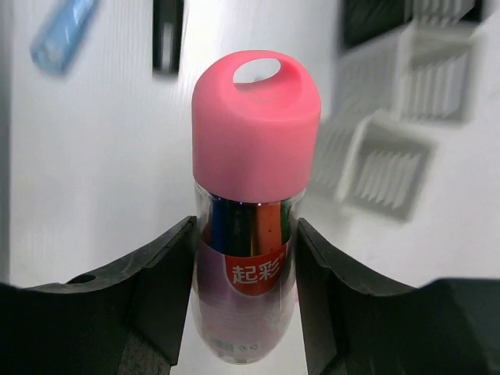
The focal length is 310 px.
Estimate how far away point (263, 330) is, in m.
0.13
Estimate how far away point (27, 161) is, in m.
0.28
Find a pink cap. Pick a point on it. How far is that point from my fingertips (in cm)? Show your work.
Where the fingertips would meet: at (244, 224), depth ≈ 14.9 cm
Pink cap: at (255, 128), depth ≈ 8.2 cm
Ahead = object depth − fingertip depth = 8.2 − 14.9 = -6.7 cm
Right of the fingertips ≈ 0.6 cm
Down from the fingertips ≈ -3.4 cm
Total distance = √(ahead² + right² + down²) = √((-6.7)² + 0.6² + (-3.4)²) = 7.5 cm
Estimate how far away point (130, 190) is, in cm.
30.8
